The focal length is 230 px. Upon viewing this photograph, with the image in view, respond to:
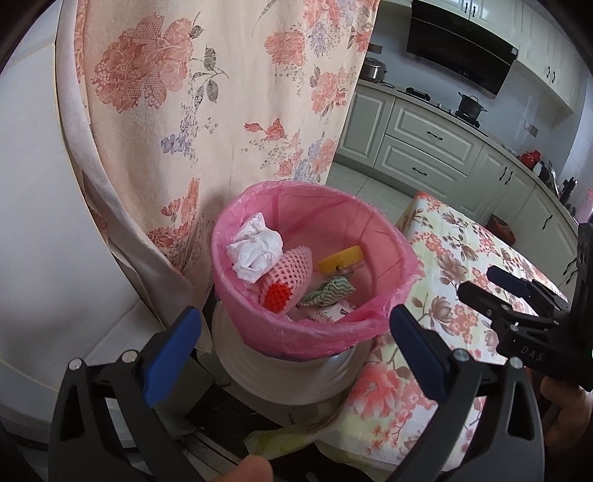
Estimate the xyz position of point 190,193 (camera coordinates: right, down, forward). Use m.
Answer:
(-0.125, -0.061, 0.248)

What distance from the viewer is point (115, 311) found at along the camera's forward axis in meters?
0.21

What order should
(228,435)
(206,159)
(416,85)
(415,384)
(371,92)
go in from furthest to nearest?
(416,85) → (371,92) → (228,435) → (206,159) → (415,384)

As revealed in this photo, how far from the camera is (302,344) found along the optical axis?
186 mm

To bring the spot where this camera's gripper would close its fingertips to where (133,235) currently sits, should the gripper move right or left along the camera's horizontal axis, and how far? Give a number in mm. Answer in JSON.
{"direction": "left", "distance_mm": 156}

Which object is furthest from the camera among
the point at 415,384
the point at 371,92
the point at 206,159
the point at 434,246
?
the point at 371,92

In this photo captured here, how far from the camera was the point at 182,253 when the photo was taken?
25.9 centimetres

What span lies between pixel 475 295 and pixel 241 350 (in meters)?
0.35

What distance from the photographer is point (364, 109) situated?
1489 mm

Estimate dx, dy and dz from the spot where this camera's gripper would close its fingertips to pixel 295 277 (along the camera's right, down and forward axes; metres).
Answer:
(0.001, 0.009, 0.171)

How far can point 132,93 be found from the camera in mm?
127

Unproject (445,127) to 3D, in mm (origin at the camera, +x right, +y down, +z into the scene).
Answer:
(1092, -847, 1232)

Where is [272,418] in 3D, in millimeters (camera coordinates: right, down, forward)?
(-79, 596, 617)

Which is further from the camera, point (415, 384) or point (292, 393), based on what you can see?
point (292, 393)

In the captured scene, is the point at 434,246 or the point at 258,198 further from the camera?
the point at 434,246

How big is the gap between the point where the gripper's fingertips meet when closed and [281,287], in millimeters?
155

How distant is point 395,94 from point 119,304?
6.061 feet

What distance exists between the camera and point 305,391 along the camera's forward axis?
0.33 m

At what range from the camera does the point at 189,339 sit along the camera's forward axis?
0.10m

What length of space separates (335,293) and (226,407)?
635 mm

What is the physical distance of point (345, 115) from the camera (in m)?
0.60

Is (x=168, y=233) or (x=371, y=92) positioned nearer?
(x=168, y=233)

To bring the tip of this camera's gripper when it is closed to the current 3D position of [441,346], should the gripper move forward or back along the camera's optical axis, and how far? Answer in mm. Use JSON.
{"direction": "back", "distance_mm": 59}

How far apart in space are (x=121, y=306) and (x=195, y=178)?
189mm

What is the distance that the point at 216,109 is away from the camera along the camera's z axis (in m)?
0.25

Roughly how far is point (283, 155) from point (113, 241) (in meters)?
0.34

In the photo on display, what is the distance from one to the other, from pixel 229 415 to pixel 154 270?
2.143 ft
